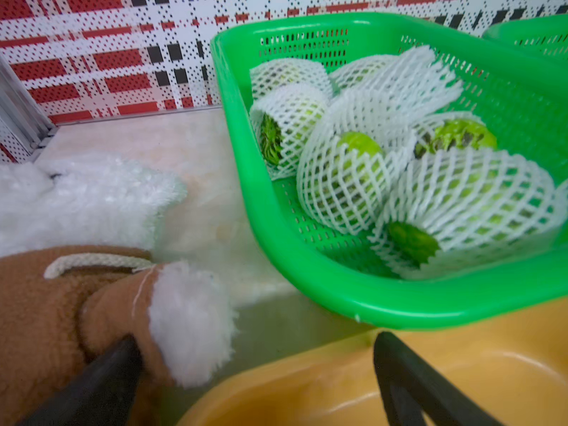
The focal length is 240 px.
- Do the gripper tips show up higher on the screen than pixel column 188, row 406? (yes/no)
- yes
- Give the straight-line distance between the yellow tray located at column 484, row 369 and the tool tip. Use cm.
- 15.2 centimeters
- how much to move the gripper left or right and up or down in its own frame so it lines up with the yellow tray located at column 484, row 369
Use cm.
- right by 13.8 centimeters, down by 5.8 centimeters
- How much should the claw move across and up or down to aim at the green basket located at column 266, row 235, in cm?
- right by 0.4 centimeters, up by 3.3 centimeters
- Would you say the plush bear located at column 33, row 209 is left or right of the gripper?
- left
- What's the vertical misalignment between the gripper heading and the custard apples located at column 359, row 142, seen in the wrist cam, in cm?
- up by 5.3 centimeters
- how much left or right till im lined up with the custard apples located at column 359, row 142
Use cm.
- right by 7.0 centimeters
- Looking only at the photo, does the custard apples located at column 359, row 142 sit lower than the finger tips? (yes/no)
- no
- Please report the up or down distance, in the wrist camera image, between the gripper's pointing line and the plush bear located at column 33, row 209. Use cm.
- up by 3.0 centimeters
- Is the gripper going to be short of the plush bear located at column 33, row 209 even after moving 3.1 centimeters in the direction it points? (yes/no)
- yes
